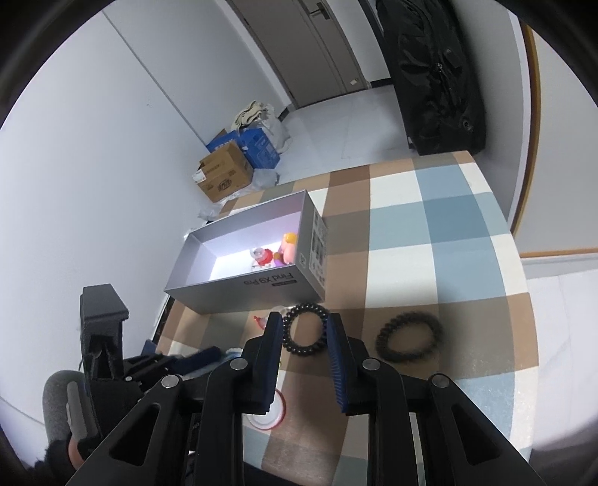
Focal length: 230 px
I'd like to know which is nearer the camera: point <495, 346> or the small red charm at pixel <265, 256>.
point <495, 346>
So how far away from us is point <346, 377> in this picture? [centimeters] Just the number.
7.1
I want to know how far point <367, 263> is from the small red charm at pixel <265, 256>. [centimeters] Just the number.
12.2
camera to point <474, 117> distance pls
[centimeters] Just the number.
27.6
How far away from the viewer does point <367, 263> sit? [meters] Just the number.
0.218
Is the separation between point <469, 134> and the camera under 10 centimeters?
No.
